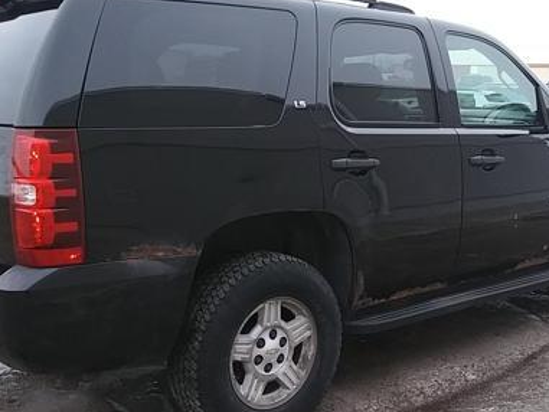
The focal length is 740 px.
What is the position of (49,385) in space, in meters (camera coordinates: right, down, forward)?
(-1.21, 0.96, 3.96)

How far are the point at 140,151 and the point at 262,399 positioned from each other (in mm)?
1251

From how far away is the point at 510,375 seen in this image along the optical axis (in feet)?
13.8

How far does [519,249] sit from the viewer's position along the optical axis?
4437mm

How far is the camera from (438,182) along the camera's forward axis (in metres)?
3.83

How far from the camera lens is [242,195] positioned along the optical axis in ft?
10.1

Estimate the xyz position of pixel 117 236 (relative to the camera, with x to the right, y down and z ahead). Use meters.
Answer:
(-0.59, 0.12, 2.77)

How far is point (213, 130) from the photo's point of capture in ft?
9.79

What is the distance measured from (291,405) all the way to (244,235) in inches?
31.6

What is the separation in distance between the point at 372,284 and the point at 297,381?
63cm

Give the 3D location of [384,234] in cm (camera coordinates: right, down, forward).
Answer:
(53, 14, 360)

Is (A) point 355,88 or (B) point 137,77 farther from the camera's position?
(A) point 355,88

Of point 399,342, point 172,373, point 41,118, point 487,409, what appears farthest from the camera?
point 399,342

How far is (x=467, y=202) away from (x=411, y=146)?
539 millimetres

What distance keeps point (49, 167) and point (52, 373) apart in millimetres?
821

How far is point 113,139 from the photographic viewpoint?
273cm

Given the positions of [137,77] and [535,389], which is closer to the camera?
[137,77]

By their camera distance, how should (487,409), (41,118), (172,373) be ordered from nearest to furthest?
(41,118), (172,373), (487,409)

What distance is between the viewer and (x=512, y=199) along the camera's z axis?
14.0ft

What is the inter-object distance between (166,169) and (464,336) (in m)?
2.77

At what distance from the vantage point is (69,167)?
104 inches

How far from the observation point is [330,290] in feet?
11.2

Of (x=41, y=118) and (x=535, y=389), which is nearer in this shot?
(x=41, y=118)
